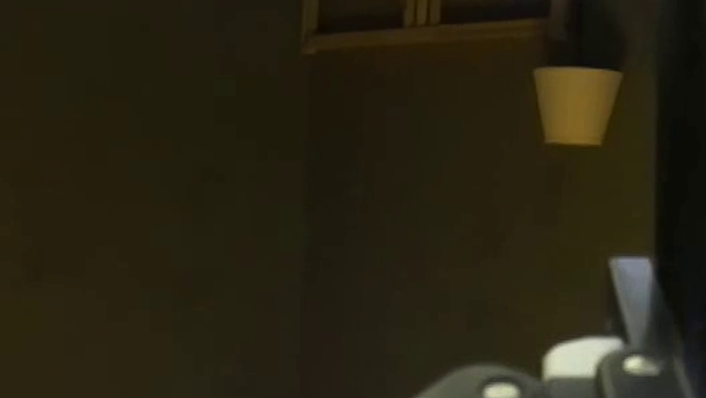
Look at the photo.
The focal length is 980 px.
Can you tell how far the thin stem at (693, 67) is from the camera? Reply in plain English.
About 0.15 meters from the camera.
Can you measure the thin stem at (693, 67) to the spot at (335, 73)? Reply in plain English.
approx 3.13 meters
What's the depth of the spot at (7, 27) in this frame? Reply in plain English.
Somewhere near 2.71 meters.
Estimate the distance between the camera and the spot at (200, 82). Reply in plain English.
3.10 meters.
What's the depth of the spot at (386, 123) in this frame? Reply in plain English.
Its depth is about 3.08 meters.
